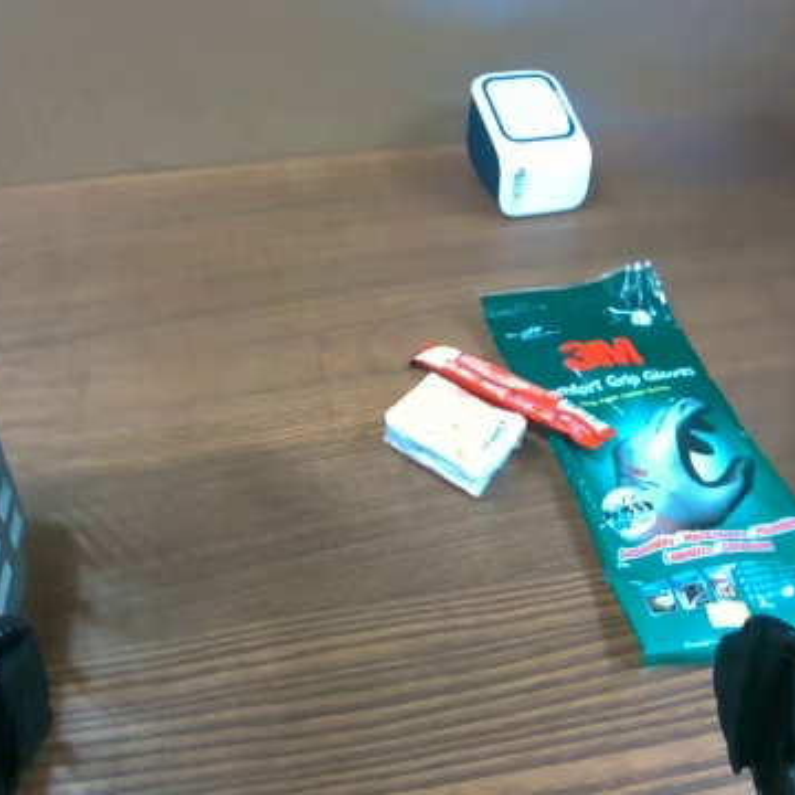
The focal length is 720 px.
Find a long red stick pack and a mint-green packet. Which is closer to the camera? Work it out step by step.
Long red stick pack: at (462, 367), depth ≈ 49.1 cm
Mint-green packet: at (716, 553), depth ≈ 38.7 cm
Compare the depths: 38.7 < 49.1
Answer: mint-green packet
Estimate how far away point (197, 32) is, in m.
0.630
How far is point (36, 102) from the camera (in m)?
0.639
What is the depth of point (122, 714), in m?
0.339
